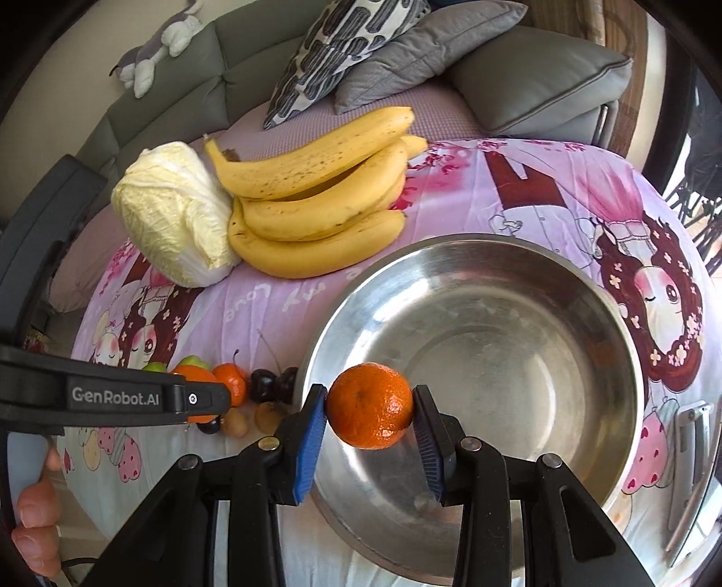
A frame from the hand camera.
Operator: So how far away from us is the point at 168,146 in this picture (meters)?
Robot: roughly 0.155 m
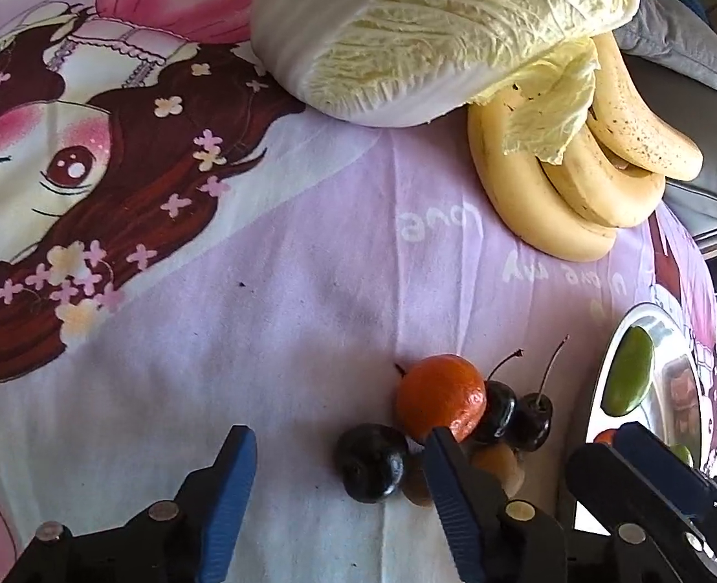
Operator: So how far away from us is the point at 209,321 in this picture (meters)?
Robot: roughly 0.133 m
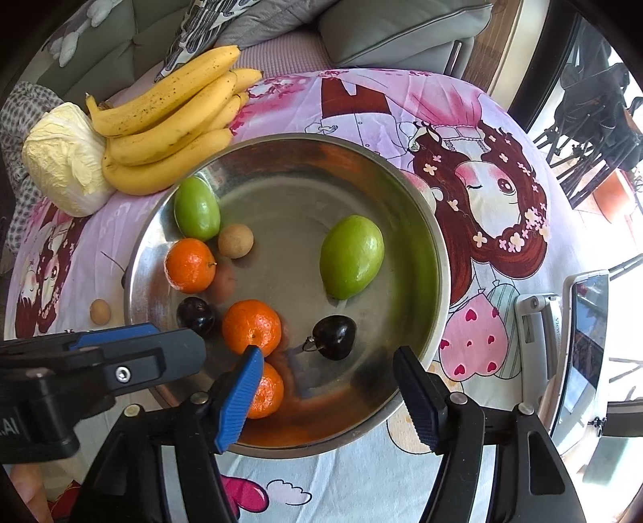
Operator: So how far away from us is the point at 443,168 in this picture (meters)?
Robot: roughly 0.195 m
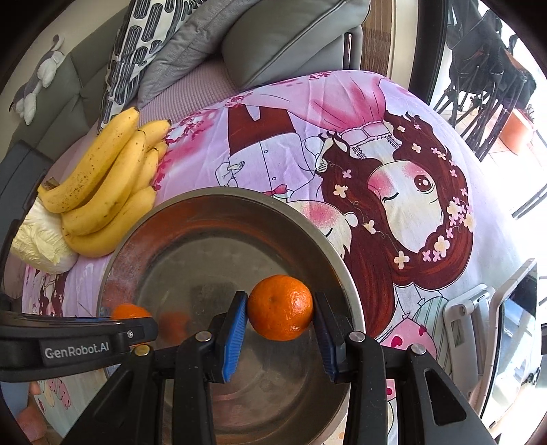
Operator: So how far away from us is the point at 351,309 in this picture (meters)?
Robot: roughly 0.114 m
